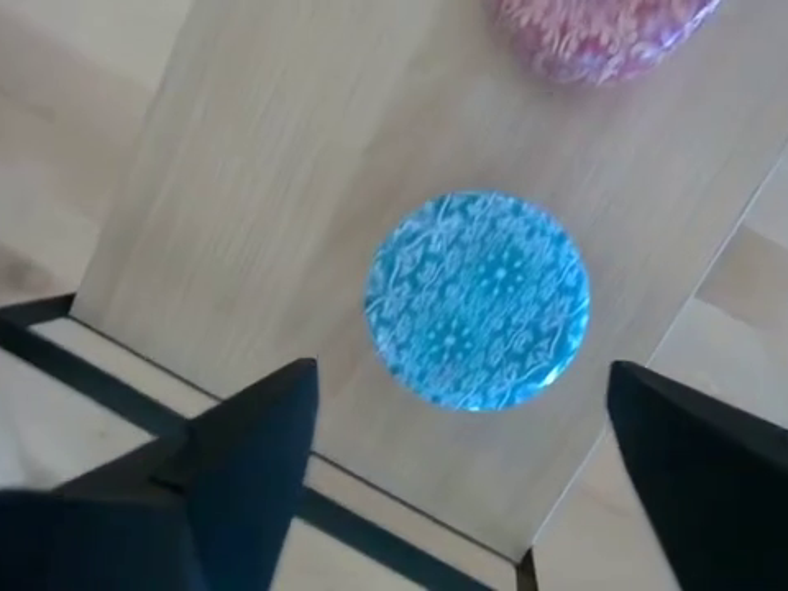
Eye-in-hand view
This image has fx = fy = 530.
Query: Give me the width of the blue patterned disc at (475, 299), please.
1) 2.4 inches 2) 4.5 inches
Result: 1
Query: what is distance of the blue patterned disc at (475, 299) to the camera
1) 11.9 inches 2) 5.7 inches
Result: 2
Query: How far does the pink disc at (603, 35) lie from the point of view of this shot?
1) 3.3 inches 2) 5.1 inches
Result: 2
